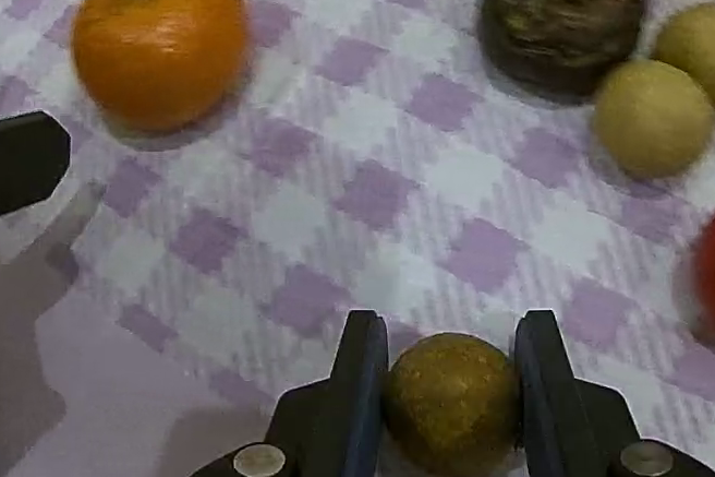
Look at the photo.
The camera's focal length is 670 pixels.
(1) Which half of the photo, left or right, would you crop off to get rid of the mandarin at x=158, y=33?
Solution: left
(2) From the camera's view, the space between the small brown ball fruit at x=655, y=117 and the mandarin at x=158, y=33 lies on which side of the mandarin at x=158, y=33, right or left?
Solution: right
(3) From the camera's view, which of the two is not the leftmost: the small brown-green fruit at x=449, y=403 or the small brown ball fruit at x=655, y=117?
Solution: the small brown ball fruit
